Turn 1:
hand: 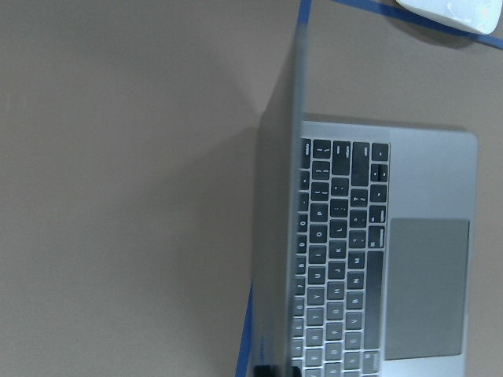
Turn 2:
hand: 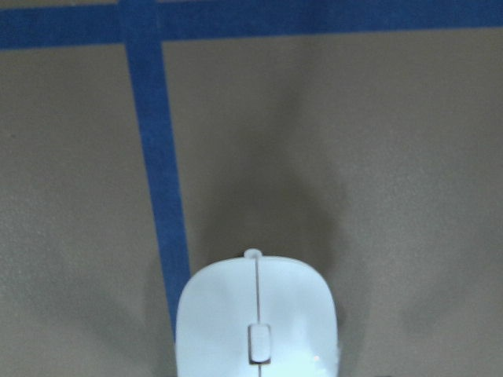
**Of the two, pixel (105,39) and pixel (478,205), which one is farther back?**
pixel (478,205)

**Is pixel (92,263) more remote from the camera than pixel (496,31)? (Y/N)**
Y

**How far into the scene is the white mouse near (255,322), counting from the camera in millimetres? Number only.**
124

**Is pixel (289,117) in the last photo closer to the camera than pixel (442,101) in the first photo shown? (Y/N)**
Y

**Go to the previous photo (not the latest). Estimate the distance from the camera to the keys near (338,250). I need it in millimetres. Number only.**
322

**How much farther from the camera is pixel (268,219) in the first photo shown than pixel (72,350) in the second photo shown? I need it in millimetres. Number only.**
101

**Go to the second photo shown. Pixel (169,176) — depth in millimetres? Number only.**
119

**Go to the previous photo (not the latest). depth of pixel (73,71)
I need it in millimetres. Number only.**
294

